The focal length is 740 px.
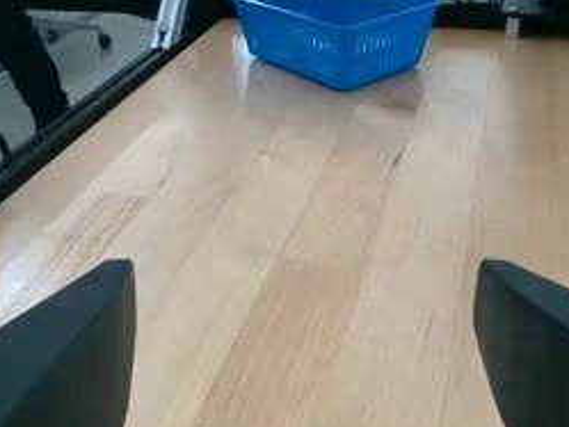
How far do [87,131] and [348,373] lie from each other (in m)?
0.306

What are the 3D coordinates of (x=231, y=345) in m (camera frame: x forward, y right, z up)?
(0.339, -0.024, -0.059)

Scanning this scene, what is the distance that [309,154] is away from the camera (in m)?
0.500

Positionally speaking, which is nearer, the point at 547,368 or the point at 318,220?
the point at 547,368

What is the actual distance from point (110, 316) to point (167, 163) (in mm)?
412

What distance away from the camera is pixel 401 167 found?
480 mm

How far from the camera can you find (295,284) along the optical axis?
0.378 meters

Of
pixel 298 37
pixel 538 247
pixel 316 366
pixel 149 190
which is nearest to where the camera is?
pixel 316 366

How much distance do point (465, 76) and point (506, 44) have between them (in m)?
0.089

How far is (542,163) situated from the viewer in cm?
47.7

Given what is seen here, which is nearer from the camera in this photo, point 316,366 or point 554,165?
point 316,366

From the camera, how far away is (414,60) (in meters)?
0.621

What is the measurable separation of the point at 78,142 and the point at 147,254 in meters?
0.161

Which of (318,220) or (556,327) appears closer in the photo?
(556,327)

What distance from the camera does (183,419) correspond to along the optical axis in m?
0.304

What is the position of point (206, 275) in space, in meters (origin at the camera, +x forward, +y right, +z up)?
(0.385, -0.041, -0.031)

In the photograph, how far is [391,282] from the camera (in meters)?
0.379

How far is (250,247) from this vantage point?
0.405m

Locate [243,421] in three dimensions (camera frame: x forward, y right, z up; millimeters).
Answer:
(303, -17, -83)

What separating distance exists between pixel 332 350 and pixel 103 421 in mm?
253

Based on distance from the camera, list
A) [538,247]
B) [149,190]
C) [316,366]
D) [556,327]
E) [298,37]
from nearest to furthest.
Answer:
1. [556,327]
2. [316,366]
3. [538,247]
4. [149,190]
5. [298,37]

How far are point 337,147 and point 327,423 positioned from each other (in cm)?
24.2

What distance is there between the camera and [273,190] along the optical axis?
1.504 ft
